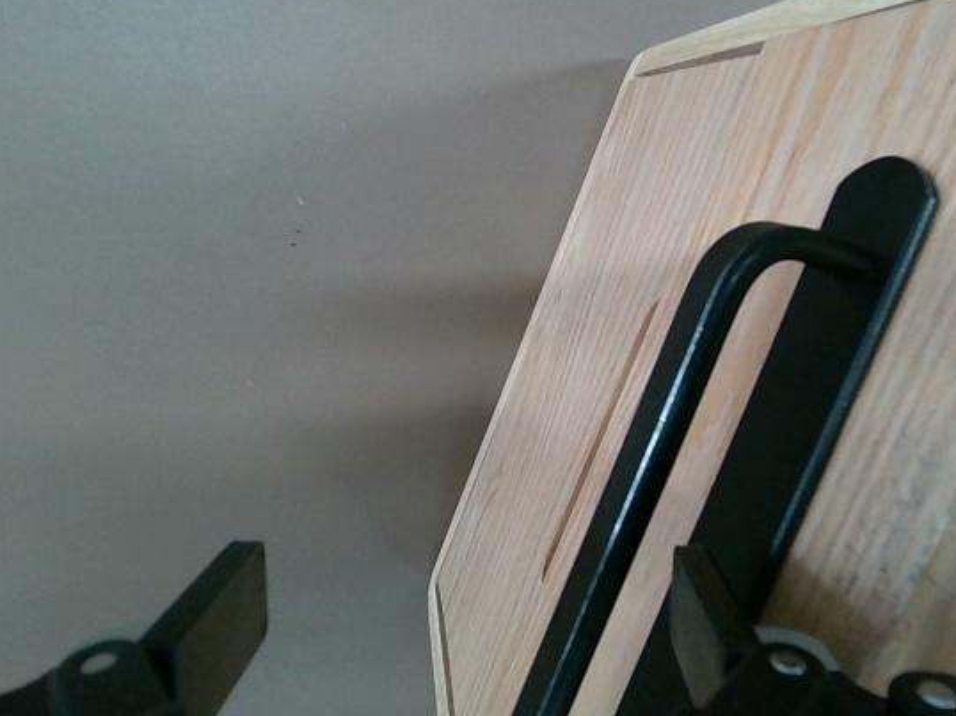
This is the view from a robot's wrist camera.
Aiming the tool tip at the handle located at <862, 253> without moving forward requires 8.6 centimetres to the right and 6.4 centimetres up.
